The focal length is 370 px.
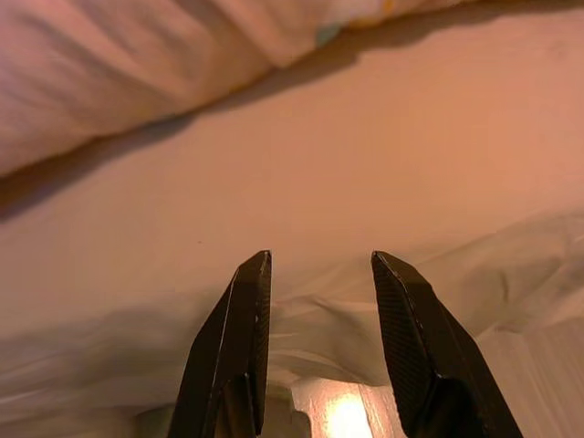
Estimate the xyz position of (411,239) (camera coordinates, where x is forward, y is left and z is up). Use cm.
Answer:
(21.7, -7.1, -1.6)

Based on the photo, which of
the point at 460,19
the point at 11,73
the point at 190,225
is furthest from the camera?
the point at 460,19

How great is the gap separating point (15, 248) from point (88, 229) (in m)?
0.041

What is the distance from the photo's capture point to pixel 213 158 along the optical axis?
0.740 ft

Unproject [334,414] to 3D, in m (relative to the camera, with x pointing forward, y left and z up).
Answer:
(0.568, -0.064, -0.316)

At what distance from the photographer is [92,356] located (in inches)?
8.46

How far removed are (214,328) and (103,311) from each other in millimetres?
157

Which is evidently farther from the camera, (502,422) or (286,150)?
(286,150)

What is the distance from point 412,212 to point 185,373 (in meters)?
0.179

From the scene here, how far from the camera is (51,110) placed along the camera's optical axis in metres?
0.170

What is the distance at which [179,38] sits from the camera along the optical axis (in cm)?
17.6

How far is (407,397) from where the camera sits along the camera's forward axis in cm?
7.9

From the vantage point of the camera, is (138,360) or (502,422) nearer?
(502,422)

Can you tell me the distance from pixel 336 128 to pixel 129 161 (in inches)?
5.20

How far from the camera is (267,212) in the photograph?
21.5 cm

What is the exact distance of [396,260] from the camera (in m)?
0.106

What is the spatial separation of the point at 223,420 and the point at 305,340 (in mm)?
203

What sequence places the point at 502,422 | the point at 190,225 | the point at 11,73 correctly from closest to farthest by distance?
the point at 502,422 < the point at 11,73 < the point at 190,225

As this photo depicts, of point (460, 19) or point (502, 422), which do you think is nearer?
point (502, 422)

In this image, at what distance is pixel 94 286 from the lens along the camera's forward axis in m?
0.201

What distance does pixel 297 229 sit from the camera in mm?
212

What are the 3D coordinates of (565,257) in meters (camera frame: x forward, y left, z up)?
(0.261, -0.196, -0.032)

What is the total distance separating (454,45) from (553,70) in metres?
0.085
